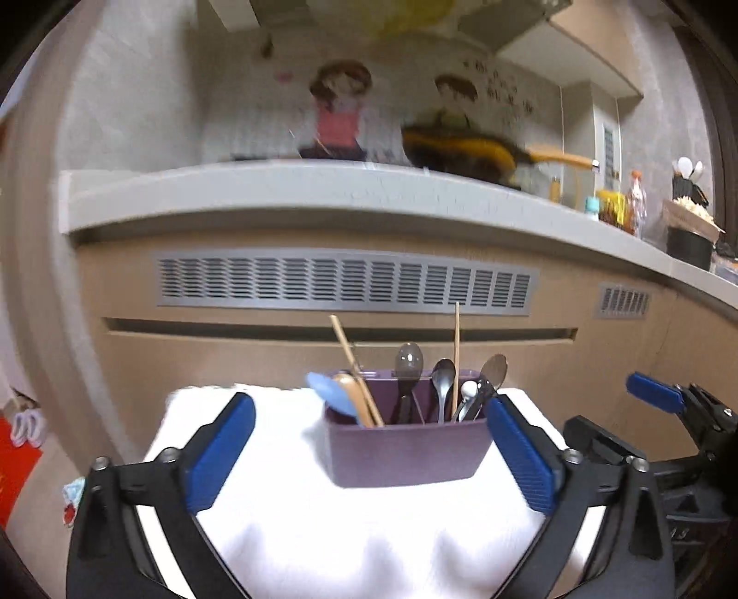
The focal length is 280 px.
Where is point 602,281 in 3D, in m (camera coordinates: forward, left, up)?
(0.427, -0.465, 0.060)

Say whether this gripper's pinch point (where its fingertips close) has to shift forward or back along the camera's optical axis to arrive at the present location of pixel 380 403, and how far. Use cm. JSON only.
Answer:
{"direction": "forward", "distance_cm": 18.3}

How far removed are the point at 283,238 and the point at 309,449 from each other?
0.266 metres

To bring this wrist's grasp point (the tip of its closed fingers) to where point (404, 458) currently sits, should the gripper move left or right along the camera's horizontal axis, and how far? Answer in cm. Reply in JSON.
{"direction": "right", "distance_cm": 3.5}

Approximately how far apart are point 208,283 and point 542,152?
723 mm

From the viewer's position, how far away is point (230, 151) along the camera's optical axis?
73.6cm

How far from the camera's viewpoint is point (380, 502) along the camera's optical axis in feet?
0.839

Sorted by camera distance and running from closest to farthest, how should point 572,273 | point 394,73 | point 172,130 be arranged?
point 572,273 < point 172,130 < point 394,73

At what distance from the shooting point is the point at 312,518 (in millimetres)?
228

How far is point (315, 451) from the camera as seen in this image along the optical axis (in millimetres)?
317

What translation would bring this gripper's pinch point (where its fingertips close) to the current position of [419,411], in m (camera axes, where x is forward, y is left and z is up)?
(0.174, -0.056, -0.079)

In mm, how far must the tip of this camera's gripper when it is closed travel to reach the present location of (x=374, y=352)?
284

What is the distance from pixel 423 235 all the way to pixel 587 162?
0.496 meters

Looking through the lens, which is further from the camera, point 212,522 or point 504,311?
point 504,311

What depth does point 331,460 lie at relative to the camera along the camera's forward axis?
0.256 metres

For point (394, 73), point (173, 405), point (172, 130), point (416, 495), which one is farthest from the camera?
point (394, 73)

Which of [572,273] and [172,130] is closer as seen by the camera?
[572,273]

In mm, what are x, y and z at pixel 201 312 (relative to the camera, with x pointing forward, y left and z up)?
(351, 239, -1)

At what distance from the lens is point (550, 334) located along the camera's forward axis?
458 millimetres

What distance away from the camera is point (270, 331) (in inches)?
15.43

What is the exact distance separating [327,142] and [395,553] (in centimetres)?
97.3

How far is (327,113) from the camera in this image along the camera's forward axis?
737 mm

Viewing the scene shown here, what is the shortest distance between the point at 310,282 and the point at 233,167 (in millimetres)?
177

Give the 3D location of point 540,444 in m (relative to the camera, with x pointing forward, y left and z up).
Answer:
(0.072, -0.054, -0.043)

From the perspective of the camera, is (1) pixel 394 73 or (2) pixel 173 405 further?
(1) pixel 394 73

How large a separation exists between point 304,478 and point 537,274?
0.444 metres

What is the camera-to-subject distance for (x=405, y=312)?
392 mm
